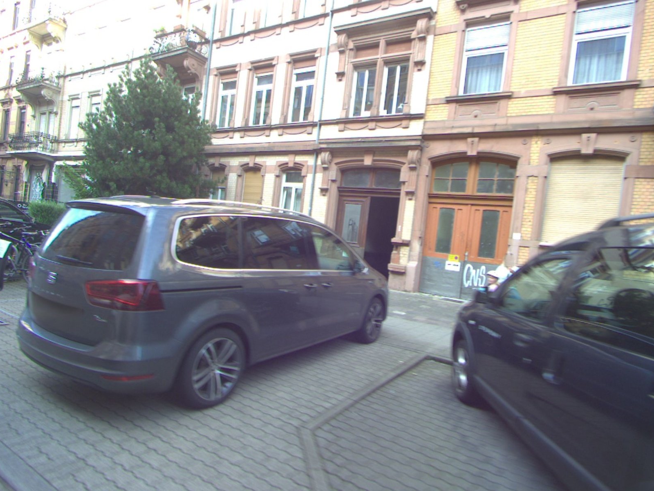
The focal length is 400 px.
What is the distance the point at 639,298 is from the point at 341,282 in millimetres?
3167

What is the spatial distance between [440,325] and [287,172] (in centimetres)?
904

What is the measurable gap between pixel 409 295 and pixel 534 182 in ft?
14.1

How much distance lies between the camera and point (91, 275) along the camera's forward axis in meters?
2.95

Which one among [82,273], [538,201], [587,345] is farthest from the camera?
[538,201]

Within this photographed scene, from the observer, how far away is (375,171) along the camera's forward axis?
42.6 ft

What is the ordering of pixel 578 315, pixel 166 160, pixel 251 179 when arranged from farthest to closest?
pixel 251 179 → pixel 166 160 → pixel 578 315

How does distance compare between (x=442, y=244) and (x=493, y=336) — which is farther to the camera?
(x=442, y=244)

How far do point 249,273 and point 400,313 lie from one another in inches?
219

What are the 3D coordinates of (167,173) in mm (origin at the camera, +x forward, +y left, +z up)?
(14315, 5544, 2406)

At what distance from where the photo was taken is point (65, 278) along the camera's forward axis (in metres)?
3.09

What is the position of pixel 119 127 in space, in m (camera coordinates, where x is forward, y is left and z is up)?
(13.37, 6.70, 3.66)

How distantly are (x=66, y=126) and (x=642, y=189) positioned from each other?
88.6 ft

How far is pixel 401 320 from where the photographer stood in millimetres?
7786

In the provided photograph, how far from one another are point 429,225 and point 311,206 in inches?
164

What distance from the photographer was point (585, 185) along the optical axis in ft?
32.0

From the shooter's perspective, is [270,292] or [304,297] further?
[304,297]

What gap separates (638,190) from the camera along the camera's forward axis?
9007 mm

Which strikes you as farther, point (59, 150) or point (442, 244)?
point (59, 150)

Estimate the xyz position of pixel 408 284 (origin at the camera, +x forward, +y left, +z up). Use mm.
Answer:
(11700, -2389, -1103)

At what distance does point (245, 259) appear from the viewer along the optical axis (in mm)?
3720

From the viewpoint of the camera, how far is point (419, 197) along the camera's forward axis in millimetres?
11818

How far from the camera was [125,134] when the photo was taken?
535 inches
